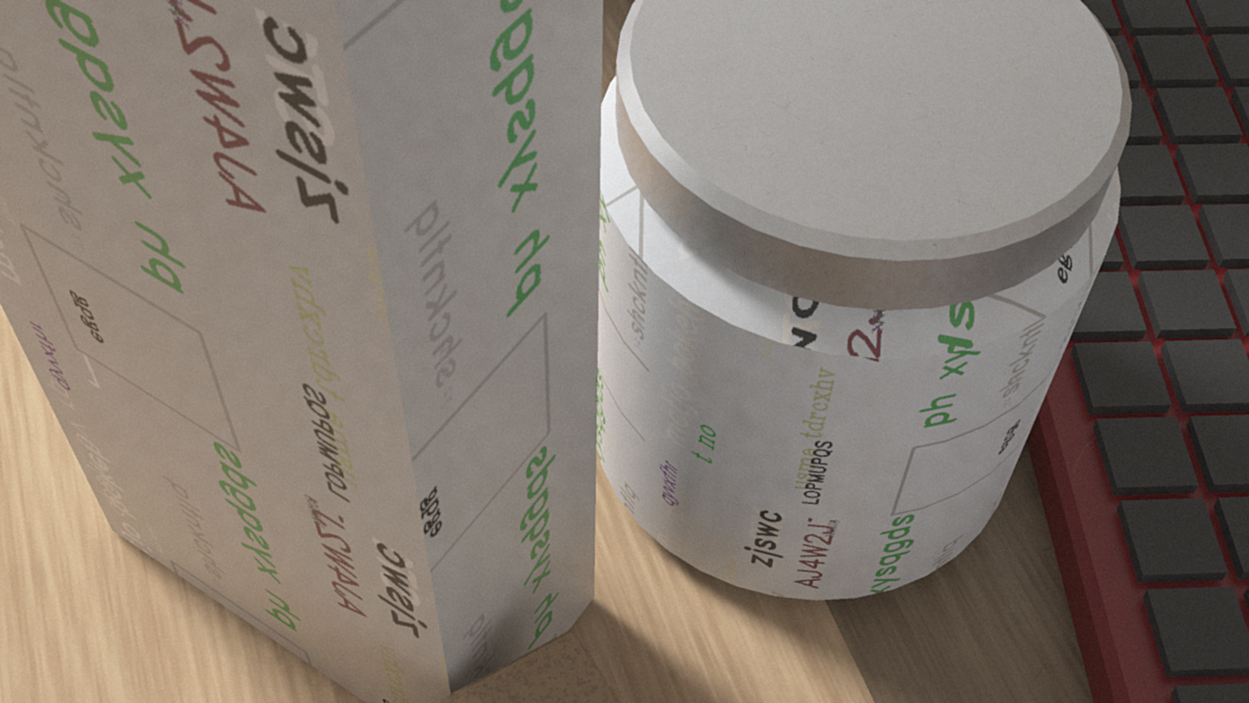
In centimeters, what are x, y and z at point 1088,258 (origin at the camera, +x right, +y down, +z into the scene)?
(7.2, -1.4, 22.9)

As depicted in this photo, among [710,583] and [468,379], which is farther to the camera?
[710,583]

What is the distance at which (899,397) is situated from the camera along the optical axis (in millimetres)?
226

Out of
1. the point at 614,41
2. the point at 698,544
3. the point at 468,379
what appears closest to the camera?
the point at 468,379

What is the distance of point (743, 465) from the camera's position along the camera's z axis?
0.248 meters

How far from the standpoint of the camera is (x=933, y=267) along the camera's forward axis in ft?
0.680

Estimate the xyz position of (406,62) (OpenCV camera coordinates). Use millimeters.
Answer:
(-21, -27, 140)

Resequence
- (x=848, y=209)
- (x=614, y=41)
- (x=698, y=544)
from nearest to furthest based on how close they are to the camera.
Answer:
(x=848, y=209) < (x=698, y=544) < (x=614, y=41)

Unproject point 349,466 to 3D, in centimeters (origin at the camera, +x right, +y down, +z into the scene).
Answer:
(-3.7, 1.5, 19.5)

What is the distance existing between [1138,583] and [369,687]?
0.466 ft

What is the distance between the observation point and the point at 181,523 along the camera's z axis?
0.258 m

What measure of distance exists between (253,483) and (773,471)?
3.32 inches

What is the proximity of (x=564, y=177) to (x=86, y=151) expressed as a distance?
0.057 meters

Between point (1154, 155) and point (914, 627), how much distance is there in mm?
131

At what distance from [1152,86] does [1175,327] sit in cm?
7.7

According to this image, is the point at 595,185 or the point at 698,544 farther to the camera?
the point at 698,544

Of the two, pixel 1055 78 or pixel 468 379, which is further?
pixel 1055 78

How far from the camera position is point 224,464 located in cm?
22.4

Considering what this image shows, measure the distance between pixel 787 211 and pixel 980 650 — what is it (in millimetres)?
114

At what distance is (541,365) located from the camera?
204 millimetres

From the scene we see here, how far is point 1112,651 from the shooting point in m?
0.266

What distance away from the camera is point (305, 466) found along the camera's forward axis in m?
0.205

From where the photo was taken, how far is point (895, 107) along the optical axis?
0.222 metres
